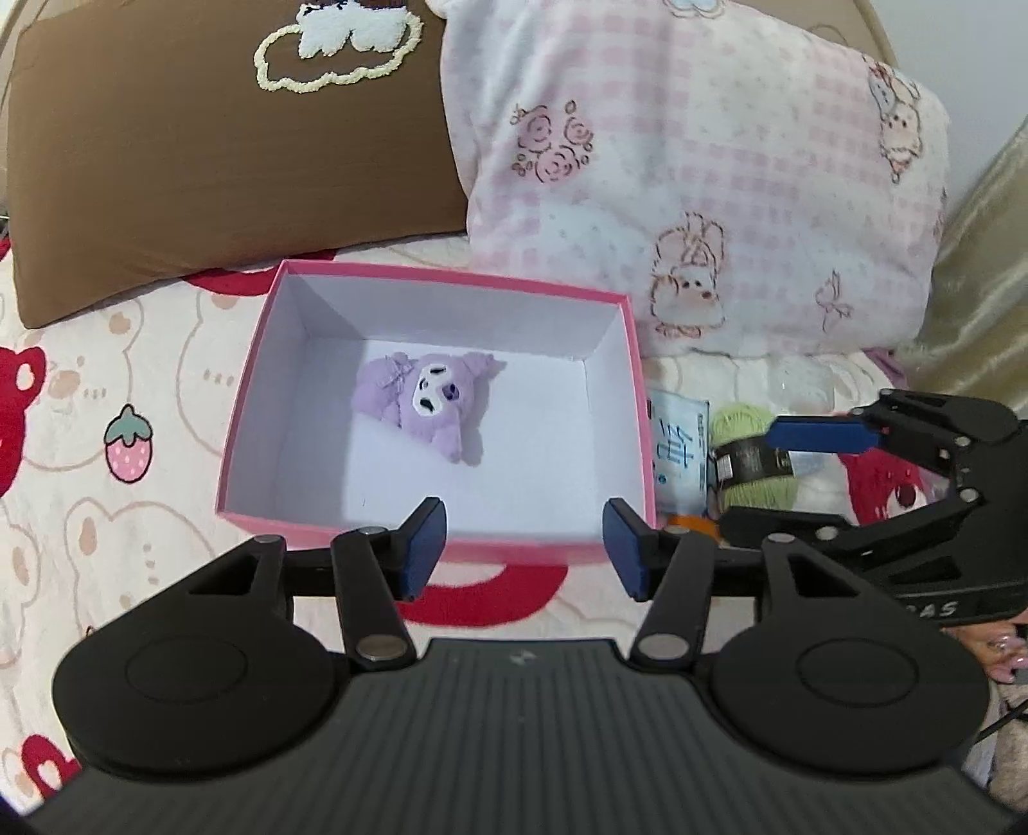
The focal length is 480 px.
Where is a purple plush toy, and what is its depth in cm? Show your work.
Location: (426, 395)
Edges: (366, 363), (472, 408)
Apparent span = √((472 - 366)² + (408 - 363)²) = 115 px
Real span ≈ 9.9 cm
Depth = focal length · real span / apparent span = 480 · 9.9 / 115 = 41.3 cm
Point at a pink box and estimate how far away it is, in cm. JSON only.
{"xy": [558, 442], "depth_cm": 43.5}
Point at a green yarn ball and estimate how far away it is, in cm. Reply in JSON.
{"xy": [737, 421], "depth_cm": 41.5}
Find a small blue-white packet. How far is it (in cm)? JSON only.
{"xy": [680, 421], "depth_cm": 44.9}
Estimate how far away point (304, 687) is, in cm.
4.9
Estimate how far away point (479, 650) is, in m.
0.06
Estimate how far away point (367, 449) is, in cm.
39.5
